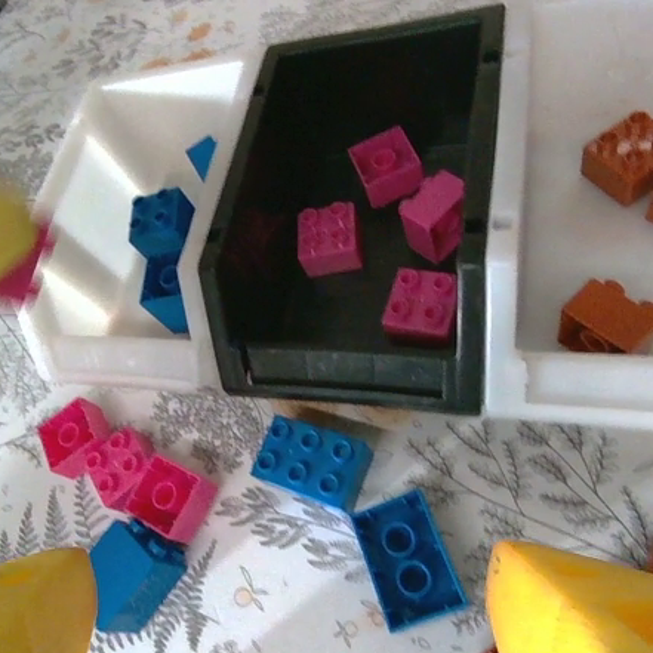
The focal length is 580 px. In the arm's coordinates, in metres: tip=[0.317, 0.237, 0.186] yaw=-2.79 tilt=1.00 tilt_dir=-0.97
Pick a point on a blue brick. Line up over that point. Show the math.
Blue brick: at (416, 581)
Spot straight below the gripper: (441, 634)
Offset right in the picture ≈ -0.004 m
Offset up in the picture ≈ 0.018 m
Picture right, in the arm's axes = (cos(yaw), sin(yaw)) = (cos(-2.79), sin(-2.79)) = (-0.939, -0.344)
Picture up, in the arm's axes = (-sin(yaw), cos(yaw)) = (0.344, -0.939)
Move = offset right × picture right + offset up × picture up = -0.004 × (-0.939, -0.344) + 0.018 × (0.344, -0.939) = (0.010, -0.016) m
Goal = tip + move = (0.317, 0.237) + (0.010, -0.016) = (0.327, 0.221) m
Distance to move = √(0.010² + (-0.016)²) = 0.019 m
Lined up before moving (within 0.02 m)? 0.019 < 0.02, so yes
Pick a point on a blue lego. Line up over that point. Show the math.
Blue lego: at (139, 566)
Spot straight below the gripper: (441, 634)
Offset right in the picture ≈ -0.124 m
Offset up in the picture ≈ 0.031 m
Picture right, in the arm's axes = (cos(yaw), sin(yaw)) = (cos(-2.79), sin(-2.79)) = (-0.939, -0.344)
Picture up, in the arm's axes = (-sin(yaw), cos(yaw)) = (0.344, -0.939)
Move = offset right × picture right + offset up × picture up = -0.124 × (-0.939, -0.344) + 0.031 × (0.344, -0.939) = (0.127, 0.014) m
Goal = tip + move = (0.317, 0.237) + (0.127, 0.014) = (0.444, 0.251) m
Distance to move = √(0.127² + 0.014²) = 0.128 m
Lined up before moving (within 0.02 m)? 0.128 ≥ 0.02, so no
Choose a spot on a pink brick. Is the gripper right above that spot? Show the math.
Pink brick: at (387, 162)
Spot straight below the gripper: (441, 634)
Offset right in the picture ≈ 0.008 m (as if seen from straight overhead; perspective puts the point's pixel left of the landing spot)
Offset up in the picture ≈ 0.234 m
Picture right, in the arm's axes = (cos(yaw), sin(yaw)) = (cos(-2.79), sin(-2.79)) = (-0.939, -0.344)
Picture up, in the arm's axes = (-sin(yaw), cos(yaw)) = (0.344, -0.939)
Move = offset right × picture right + offset up × picture up = 0.008 × (-0.939, -0.344) + 0.234 × (0.344, -0.939) = (0.073, -0.222) m
Goal = tip + move = (0.317, 0.237) + (0.073, -0.222) = (0.390, 0.015) m
Distance to move = √(0.073² + (-0.222)²) = 0.234 m
Lined up (within 0.02 m)? 0.234 ≥ 0.02, so no
